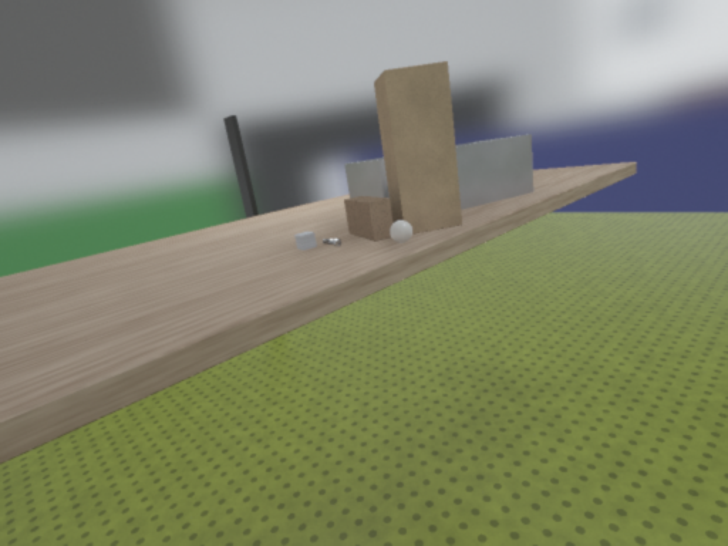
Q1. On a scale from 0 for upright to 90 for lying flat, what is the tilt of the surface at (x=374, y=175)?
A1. ~0°.

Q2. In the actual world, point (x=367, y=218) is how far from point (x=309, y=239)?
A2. ~0.096 metres.

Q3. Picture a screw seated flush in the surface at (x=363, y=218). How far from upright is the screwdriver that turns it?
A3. ~90°.

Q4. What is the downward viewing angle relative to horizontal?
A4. ~16°.

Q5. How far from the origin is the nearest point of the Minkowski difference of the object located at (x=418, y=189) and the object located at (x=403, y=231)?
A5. ~0.030 metres.

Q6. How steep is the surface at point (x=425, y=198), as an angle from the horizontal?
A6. ~90°.

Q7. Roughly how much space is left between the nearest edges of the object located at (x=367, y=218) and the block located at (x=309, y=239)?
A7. ~0.072 metres.

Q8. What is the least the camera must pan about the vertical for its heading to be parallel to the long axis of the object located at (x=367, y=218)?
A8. ~20°.

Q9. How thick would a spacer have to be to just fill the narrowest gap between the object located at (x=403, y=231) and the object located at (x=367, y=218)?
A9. ~0.031 metres.

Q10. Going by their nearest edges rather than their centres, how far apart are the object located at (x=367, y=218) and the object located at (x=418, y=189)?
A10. ~0.015 metres.

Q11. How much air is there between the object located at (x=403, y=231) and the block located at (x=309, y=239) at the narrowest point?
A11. ~0.127 metres.

